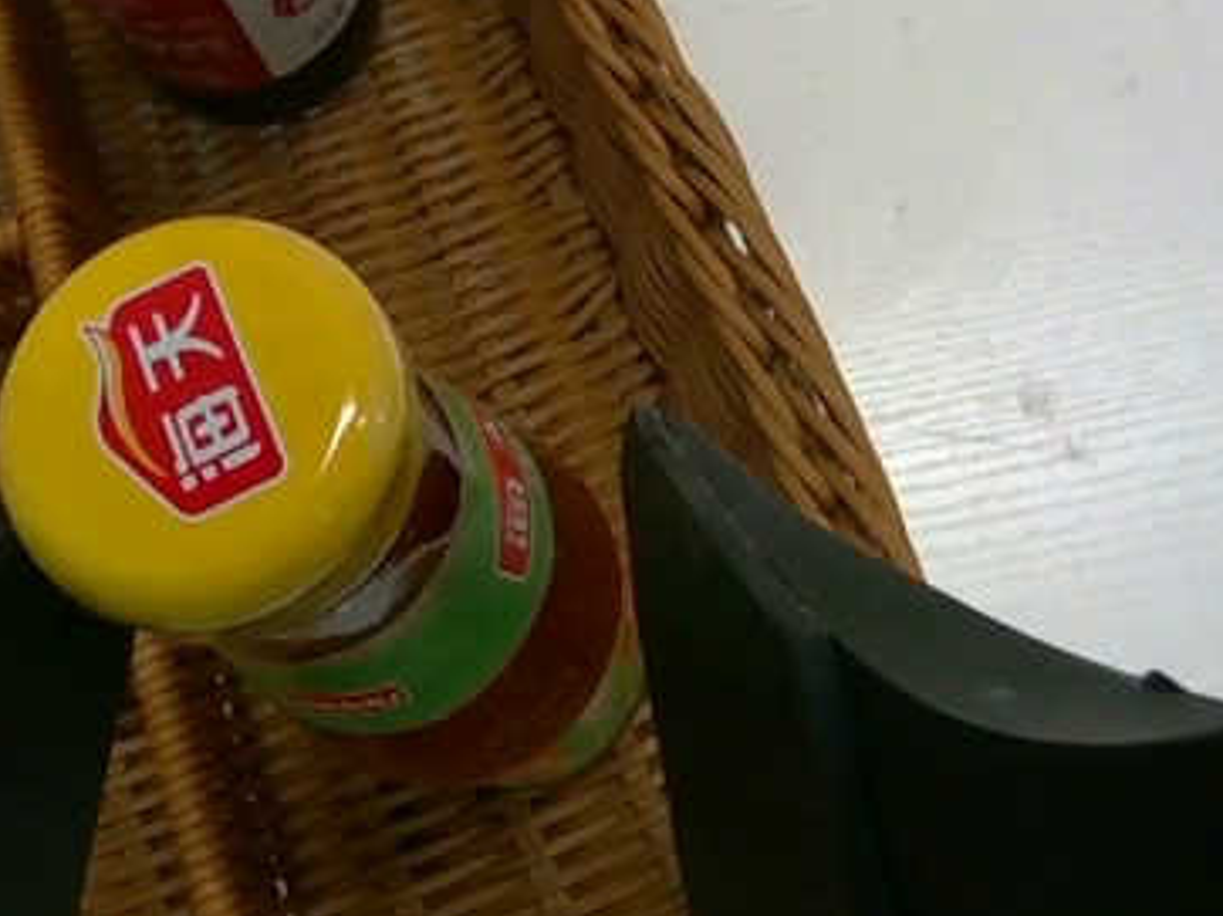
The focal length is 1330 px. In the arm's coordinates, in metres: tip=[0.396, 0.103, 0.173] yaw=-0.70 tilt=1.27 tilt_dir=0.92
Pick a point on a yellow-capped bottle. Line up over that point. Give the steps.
Yellow-capped bottle: pixel (231, 464)
Where the gripper would land: (383, 444)
Offset right in the image ≈ -0.003 m
Offset up in the image ≈ -0.013 m
Image right, in the arm's axes = (cos(yaw), sin(yaw)) = (cos(-0.70), sin(-0.70)) = (0.765, -0.644)
Image up, in the arm's axes = (-sin(yaw), cos(yaw)) = (0.644, 0.765)
Move = offset right * image right + offset up * image up = -0.003 * (0.765, -0.644) + (-0.013) * (0.644, 0.765) = (-0.011, -0.008) m
Target = tip + move = (0.396, 0.103) + (-0.011, -0.008) = (0.385, 0.095) m
Distance to move = sqrt((-0.011)^2 + (-0.008)^2) = 0.014 m
Lined up before the move (within 0.02 m)? 0.014 < 0.02, so yes
